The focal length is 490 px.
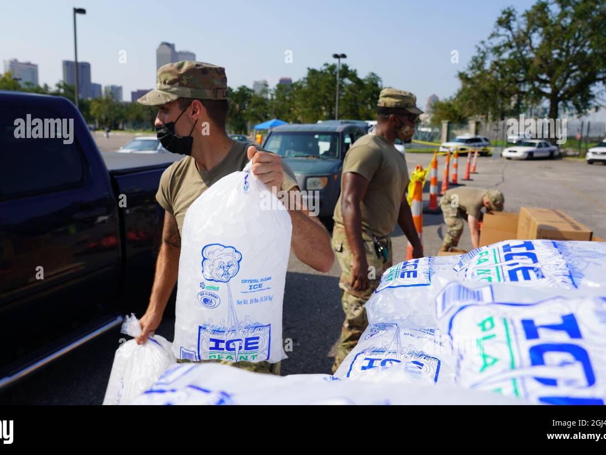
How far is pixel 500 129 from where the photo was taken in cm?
5314

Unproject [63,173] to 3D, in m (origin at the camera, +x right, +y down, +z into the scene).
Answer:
(-1.58, -0.35, 3.19)

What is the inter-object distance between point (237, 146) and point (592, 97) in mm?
42392

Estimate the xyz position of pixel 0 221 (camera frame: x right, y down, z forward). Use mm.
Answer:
(-1632, -30, 2596)

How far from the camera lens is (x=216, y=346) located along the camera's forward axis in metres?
1.68

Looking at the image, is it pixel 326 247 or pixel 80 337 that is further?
pixel 80 337

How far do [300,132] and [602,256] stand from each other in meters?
8.52

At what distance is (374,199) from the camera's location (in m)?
3.24

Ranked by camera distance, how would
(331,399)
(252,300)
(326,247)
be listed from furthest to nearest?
(326,247) > (252,300) > (331,399)

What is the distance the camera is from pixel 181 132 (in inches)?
82.9

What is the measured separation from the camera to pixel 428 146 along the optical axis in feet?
140

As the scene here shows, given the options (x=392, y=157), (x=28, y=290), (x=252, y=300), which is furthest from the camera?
(x=392, y=157)

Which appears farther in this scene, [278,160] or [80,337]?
[80,337]

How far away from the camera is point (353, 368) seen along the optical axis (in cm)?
148

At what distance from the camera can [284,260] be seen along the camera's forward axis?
178cm

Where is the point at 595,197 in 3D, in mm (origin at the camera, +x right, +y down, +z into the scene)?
(8463, -867, 14437)

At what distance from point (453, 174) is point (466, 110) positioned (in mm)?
25715

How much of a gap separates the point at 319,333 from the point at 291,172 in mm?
2662

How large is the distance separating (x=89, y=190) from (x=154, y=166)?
85cm

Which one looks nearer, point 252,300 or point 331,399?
point 331,399

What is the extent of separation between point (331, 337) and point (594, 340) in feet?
11.3

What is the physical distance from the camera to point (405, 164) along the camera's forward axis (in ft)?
11.3

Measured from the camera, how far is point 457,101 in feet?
144
